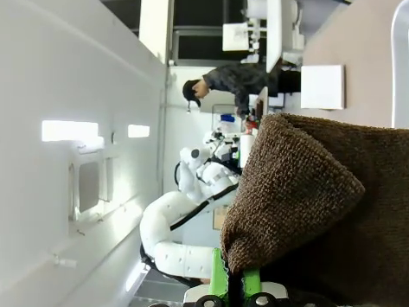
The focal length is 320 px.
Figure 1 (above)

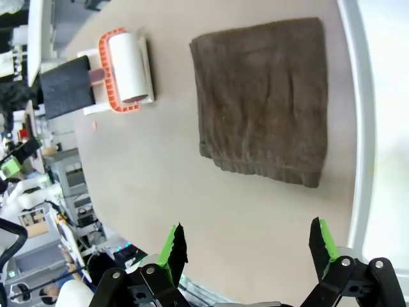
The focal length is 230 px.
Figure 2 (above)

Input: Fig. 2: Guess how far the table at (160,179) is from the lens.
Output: Maybe 40 cm.
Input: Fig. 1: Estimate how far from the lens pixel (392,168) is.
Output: The depth is 12 cm.
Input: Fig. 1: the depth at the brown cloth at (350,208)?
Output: About 11 cm.
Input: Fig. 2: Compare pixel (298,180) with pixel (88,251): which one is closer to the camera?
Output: Pixel (298,180), it seems.
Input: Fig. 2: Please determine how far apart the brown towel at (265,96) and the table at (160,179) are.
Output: That's roughly 24 cm.
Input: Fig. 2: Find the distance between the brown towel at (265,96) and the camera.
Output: About 22 cm.
